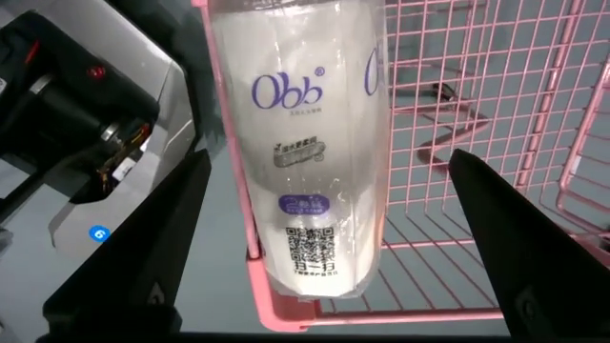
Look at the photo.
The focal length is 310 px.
the surface at (64, 76) depth from viewpoint: 59.2 centimetres
distance the surface at (78, 257) to the surface at (191, 119): 45.4 centimetres
the surface at (71, 173) distance to camera: 76.7 centimetres
greater camera distance (the surface at (369, 233), the surface at (78, 257)): The surface at (78, 257)
the surface at (191, 119)/the surface at (317, 190) closer to camera: The surface at (317, 190)
dist the surface at (64, 76) to the surface at (71, 173): 27.9 centimetres
sensor-to-surface at (266, 187) distance: 15.5 centimetres
the surface at (369, 233) ↔ the surface at (317, 190) distance: 4.7 centimetres
